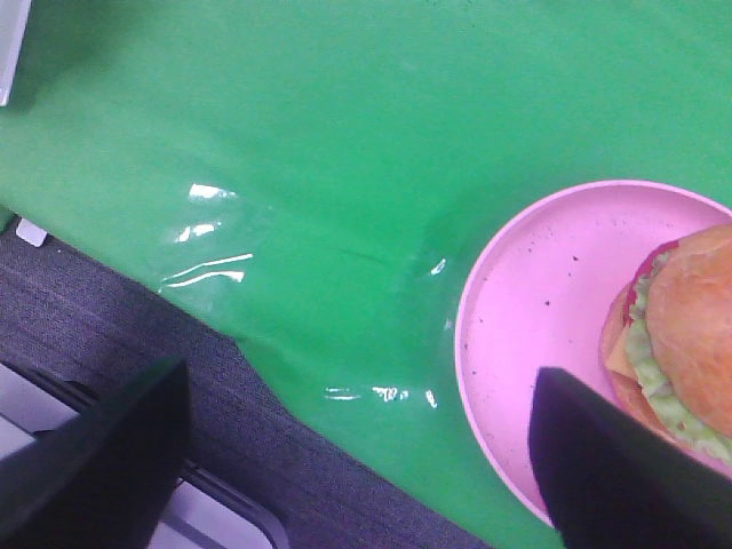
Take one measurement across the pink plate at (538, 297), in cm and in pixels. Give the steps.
Real size: about 18.1 cm
Opposite edges: (481, 447), (639, 180)
Apparent size = sqrt((639 - 481)^2 + (447 - 180)^2) = 310 px
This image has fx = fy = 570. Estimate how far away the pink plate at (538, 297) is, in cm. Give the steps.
Distance = focal length * real size / apparent size = 570 * 18.1 / 310 = 33.3 cm
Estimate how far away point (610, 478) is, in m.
0.092
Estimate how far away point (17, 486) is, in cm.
6.9
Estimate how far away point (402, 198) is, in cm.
37.2
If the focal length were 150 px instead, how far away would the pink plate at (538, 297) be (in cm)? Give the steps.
Distance = focal length * real size / apparent size = 150 * 18.1 / 310 = 8.8 cm
